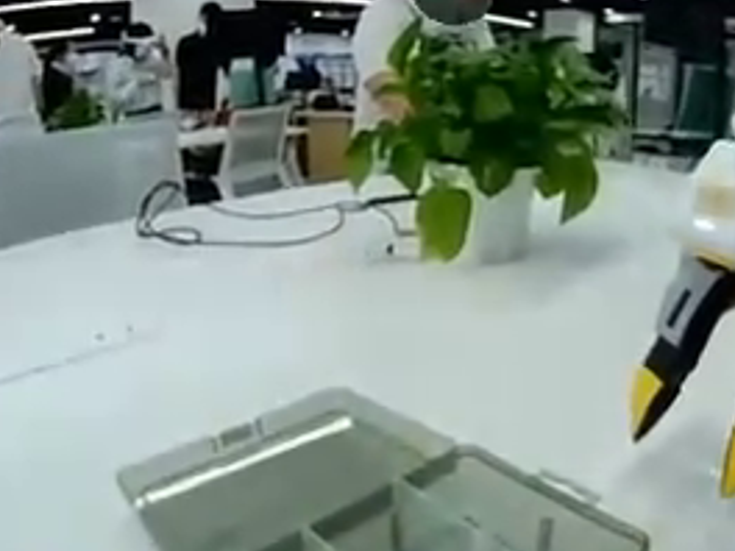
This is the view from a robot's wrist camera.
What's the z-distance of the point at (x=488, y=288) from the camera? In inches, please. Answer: 26.0 inches
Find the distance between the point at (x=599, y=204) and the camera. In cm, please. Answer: 113.4 centimeters
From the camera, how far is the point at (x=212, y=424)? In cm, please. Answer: 40.1 centimeters
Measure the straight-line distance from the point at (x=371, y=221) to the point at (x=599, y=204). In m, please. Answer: 0.492 meters
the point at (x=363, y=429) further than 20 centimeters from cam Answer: yes
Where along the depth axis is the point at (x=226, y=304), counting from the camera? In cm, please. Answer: 63.0 centimeters
